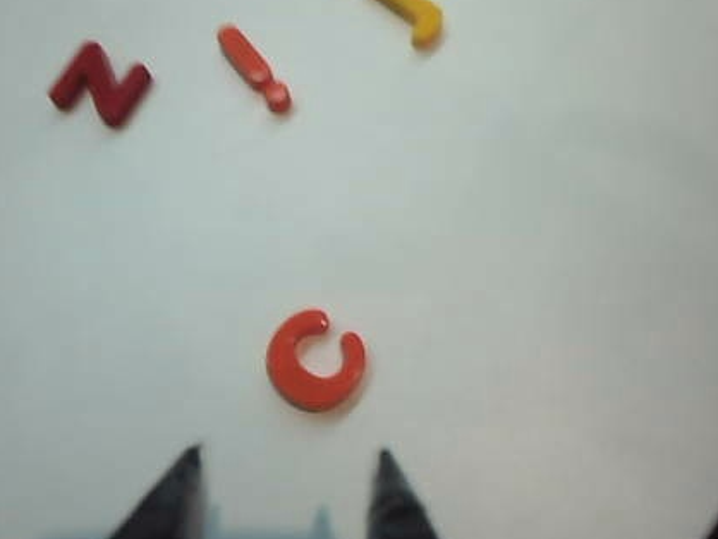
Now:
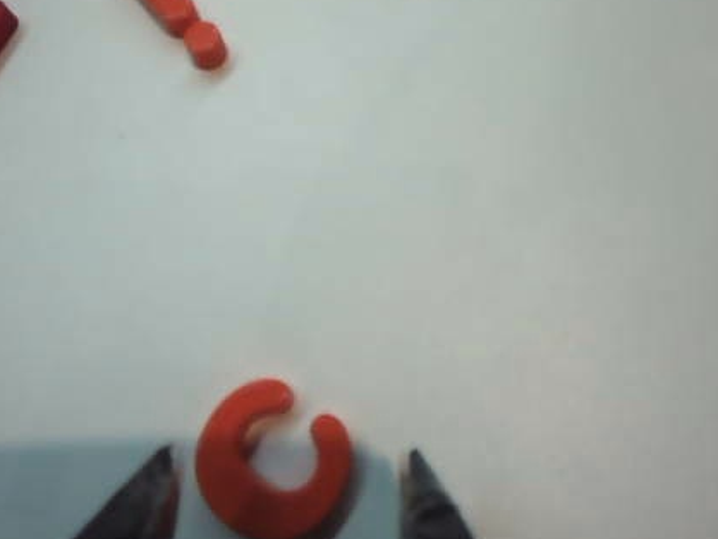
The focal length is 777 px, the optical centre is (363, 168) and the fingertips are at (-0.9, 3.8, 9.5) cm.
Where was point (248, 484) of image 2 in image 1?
[298, 372]
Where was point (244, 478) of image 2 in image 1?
[296, 367]
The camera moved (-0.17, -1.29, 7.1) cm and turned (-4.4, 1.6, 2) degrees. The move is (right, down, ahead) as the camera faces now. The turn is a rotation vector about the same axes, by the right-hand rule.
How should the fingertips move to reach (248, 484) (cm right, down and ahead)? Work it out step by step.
Same point in image 1: (298, 372)
Lens distortion: small
Corrected for the turn = (298, 372) rotated by (4.4, -1.6, -2) degrees = (283, 312)
Shift in y = 312 − 484 = -172 px
Pixels from centre = 312 − 168 = 144 px
Depth = (focal length × move down − pixels from centre × move ahead) ÷ shift = (777 × (-1.29) − 144 × 7.1) ÷ (-172) = (-1002.33 − 1022.4) ÷ (-172) = -2024.73 ÷ (-172) = 11.8 cm
Right of the camera = (x − centre x) × depth ÷ focal length = (248 − 363) × 11.8 ÷ 777 = -1.7 cm
Down from the camera = (y − centre y) × depth ÷ focal length = (484 − 168) × 11.8 ÷ 777 = 4.8 cm
Offset = (right, down, depth) − fingertips = (-1.7, 4.8, 11.8) − (-0.9, 3.8, 9.5) = (-0.8, 1.0, 2.3) cm
Is that point where the fingertips would close? no
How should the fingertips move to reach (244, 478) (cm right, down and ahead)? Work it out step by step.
Same point in image 1: (296, 367)
Lens distortion: small
Corrected for the turn = (296, 367) rotated by (4.4, -1.6, -2) degrees = (281, 308)
Shift in y = 308 − 478 = -170 px
Pixels from centre = 308 − 168 = 140 px
Depth = (focal length × move down − pixels from centre × move ahead) ÷ shift = (777 × (-1.29) − 140 × 7.1) ÷ (-170) = (-1002.33 − 994) ÷ (-170) = -1996.33 ÷ (-170) = 11.7 cm
Right of the camera = (x − centre x) × depth ÷ focal length = (244 − 363) × 11.7 ÷ 777 = -1.8 cm
Down from the camera = (y − centre y) × depth ÷ focal length = (478 − 168) × 11.7 ÷ 777 = 4.7 cm
Offset = (right, down, depth) − fingertips = (-1.8, 4.7, 11.7) − (-0.9, 3.8, 9.5) = (-0.9, 0.9, 2.2) cm
Is that point where the fingertips would close? no
